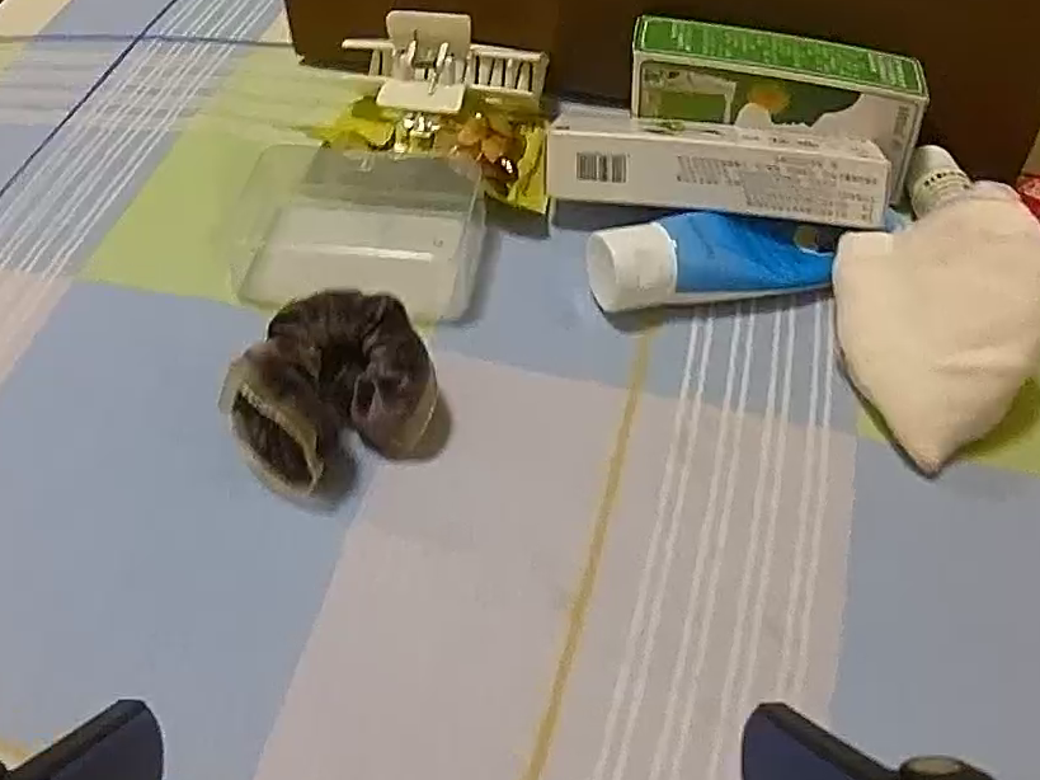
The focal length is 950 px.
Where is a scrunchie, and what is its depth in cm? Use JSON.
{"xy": [335, 402], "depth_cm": 28.1}
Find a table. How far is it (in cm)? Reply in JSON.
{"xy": [456, 618], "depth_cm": 26.7}
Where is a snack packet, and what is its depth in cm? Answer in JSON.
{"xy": [469, 141], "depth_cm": 33.8}
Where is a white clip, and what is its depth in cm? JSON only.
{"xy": [443, 59], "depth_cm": 34.4}
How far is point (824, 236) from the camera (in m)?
0.321
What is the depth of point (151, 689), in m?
0.257
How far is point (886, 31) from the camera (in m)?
0.309
